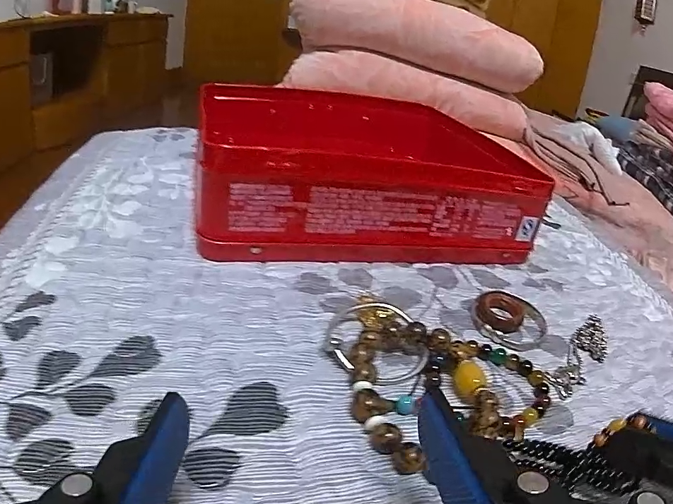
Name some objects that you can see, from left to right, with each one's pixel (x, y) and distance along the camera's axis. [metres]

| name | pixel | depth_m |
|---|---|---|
| red box | [283, 174] | 0.225 |
| pink rolled blanket | [348, 71] | 0.959 |
| brown beaded bracelet | [370, 409] | 0.161 |
| brown ring | [500, 311] | 0.243 |
| silver bangle | [511, 341] | 0.216 |
| black braided cord | [572, 468] | 0.127 |
| silver chain | [590, 337] | 0.221 |

